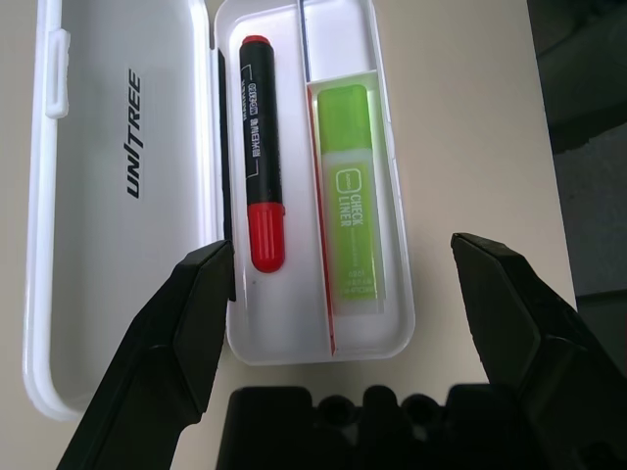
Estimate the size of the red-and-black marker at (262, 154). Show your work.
Real size ≈ 12.3 cm
Edges: (255, 36), (269, 272)
Size in the image = √((269 - 255)² + (272 - 36)²) = 236 px
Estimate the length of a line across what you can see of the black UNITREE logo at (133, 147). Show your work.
Real size ≈ 5.1 cm
Edges: (133, 71), (133, 196)
Size in the image = 196 - 71 = 125 px
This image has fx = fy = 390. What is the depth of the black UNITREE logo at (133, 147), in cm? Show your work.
Distance from the camera = focal length · real size / size in the image = 390 · 5.1 / 125 = 15.9 cm
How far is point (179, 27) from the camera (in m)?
0.186
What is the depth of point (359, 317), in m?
0.176
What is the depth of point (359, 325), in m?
0.176
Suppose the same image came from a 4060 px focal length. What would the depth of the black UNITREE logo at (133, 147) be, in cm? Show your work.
Distance from the camera = focal length · real size / size in the image = 4060 · 5.1 / 125 = 165.6 cm
